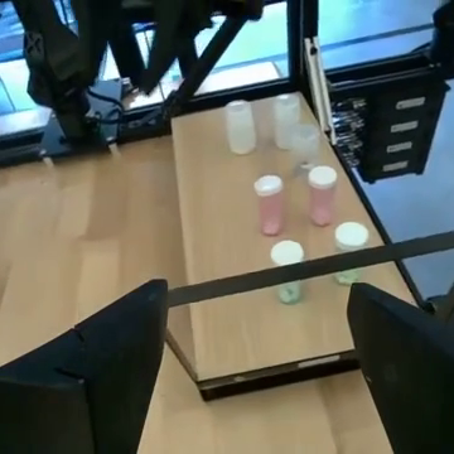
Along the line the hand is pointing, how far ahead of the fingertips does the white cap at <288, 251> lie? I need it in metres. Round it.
0.21 m
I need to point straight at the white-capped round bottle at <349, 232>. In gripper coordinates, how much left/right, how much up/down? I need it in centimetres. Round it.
Right 9 cm, down 6 cm
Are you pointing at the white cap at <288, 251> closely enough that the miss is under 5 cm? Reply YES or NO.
NO
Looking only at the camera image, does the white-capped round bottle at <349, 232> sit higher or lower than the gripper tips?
Higher
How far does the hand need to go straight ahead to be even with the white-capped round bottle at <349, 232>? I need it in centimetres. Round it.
22 cm
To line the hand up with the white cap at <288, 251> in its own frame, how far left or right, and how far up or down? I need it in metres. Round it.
Right 0.04 m, down 0.07 m
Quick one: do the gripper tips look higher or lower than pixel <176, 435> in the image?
Higher
